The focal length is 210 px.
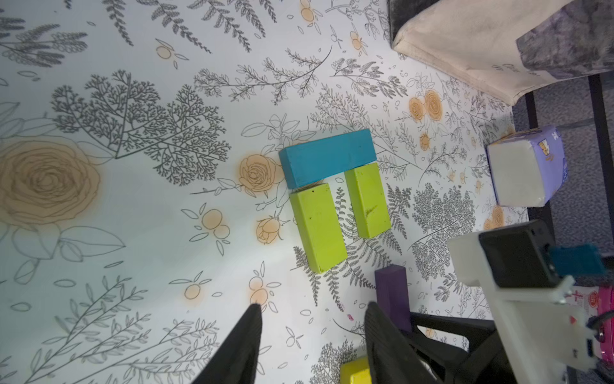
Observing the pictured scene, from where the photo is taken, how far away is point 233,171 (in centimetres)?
15.0

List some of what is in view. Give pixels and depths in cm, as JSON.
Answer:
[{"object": "teal block", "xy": [327, 157], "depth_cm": 17.4}, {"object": "lime blocks", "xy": [317, 226], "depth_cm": 16.3}]

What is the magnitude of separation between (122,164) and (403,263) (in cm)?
24.7

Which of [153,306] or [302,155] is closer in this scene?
[153,306]

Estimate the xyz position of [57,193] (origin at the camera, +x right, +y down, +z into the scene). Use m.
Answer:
(-0.125, 0.001, 0.106)

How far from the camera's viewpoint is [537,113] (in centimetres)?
45.8

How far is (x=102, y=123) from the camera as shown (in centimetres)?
11.7

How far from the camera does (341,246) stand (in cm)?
17.2

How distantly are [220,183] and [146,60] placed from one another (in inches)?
3.15

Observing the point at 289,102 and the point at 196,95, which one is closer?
the point at 196,95

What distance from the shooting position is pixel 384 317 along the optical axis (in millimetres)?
87

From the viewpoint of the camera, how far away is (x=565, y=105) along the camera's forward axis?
0.421 m

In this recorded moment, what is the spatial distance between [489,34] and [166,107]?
0.316m

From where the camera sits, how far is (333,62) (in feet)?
0.667

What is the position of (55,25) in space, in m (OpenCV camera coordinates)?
(-0.131, -0.079, 0.111)

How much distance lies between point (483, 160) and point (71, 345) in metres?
0.476

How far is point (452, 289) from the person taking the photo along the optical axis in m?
0.272

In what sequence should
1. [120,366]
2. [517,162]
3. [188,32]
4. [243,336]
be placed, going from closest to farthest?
[243,336], [120,366], [188,32], [517,162]
